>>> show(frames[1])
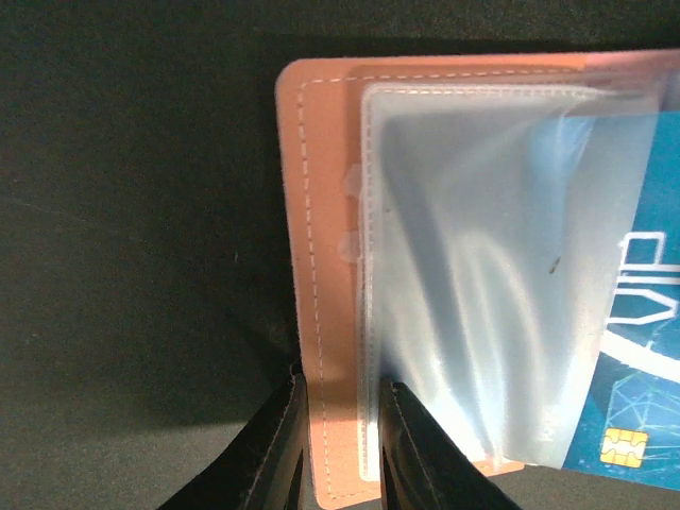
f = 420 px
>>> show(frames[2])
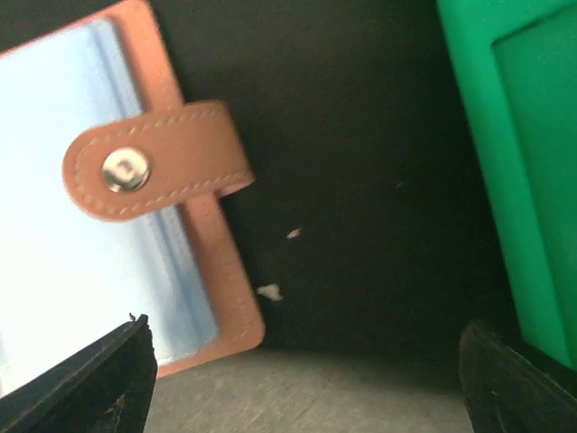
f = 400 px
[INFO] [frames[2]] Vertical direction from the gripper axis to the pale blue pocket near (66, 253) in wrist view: Up
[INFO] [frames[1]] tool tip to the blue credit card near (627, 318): 7 cm
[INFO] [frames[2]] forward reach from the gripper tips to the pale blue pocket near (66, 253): 2 cm
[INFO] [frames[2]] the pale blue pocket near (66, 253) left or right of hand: Left
